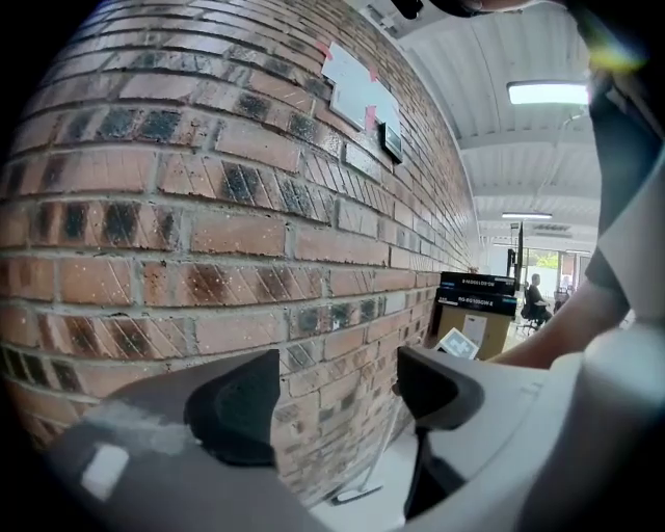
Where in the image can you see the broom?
(375, 461)

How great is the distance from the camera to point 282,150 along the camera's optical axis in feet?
0.586

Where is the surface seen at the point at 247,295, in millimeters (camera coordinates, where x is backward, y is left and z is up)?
(-175, 109, -30)

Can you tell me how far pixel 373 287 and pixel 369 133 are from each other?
35.3cm

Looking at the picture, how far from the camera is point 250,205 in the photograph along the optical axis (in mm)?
166

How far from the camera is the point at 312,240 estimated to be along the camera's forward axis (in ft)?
0.747

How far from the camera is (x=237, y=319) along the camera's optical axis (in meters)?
0.169

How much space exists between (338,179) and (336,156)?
1.70 inches

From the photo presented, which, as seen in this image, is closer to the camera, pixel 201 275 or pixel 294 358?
pixel 201 275

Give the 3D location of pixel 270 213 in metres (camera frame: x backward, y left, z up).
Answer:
(-0.184, 0.085, 0.073)

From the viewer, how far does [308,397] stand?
246 mm

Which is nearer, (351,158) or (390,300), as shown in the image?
(351,158)

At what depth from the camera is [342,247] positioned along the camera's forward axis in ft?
0.877

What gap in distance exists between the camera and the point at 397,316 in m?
0.428

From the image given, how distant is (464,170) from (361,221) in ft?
7.698

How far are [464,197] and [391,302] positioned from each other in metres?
1.773

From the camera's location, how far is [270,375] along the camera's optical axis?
7.4cm

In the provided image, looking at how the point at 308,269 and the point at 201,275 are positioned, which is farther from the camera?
the point at 308,269
